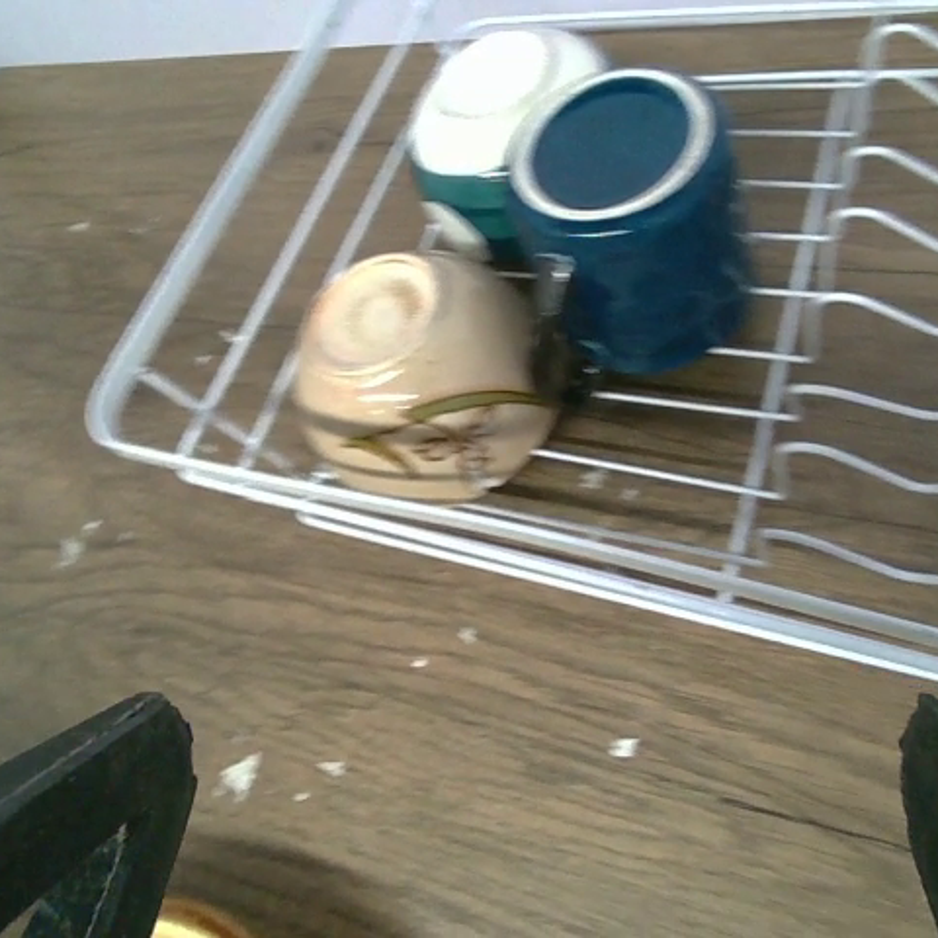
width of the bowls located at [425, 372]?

I'd say 10.6 cm.

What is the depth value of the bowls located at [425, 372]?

Estimated at 28.3 cm.

